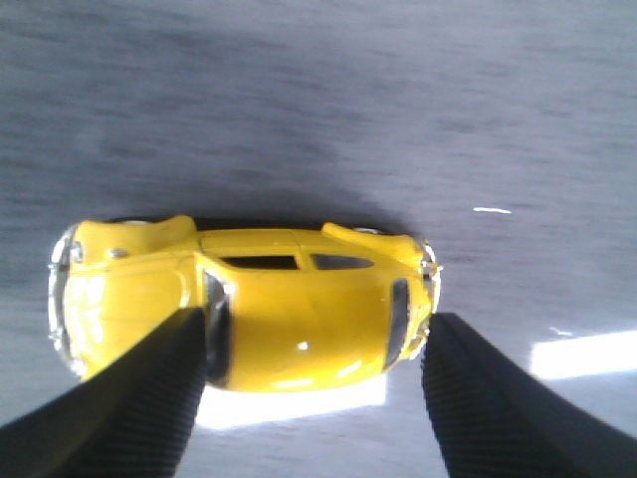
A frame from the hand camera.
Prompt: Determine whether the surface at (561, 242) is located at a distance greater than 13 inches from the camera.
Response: nope

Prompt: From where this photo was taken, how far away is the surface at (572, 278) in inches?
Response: 7.0 inches

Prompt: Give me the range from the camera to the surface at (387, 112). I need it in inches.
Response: 5.6 inches

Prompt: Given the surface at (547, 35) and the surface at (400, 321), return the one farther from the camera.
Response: the surface at (547, 35)

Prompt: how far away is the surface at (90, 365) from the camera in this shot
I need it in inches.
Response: 4.5 inches

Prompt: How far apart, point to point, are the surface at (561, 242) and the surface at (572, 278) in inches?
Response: 0.6 inches

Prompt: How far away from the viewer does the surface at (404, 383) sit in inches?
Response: 6.5 inches

